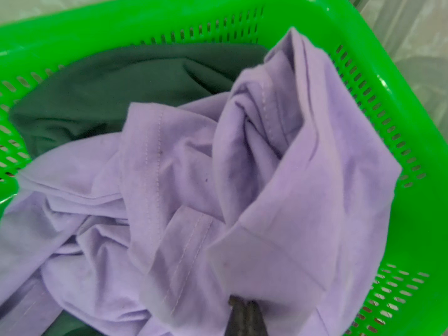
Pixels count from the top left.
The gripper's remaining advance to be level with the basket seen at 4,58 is 7.0 cm.
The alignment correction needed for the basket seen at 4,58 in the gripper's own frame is 12.5 cm to the left and 9.5 cm up.
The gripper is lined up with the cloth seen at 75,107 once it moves 9.7 cm to the left and 7.1 cm up.
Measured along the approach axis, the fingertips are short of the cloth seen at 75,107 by 7.3 cm.
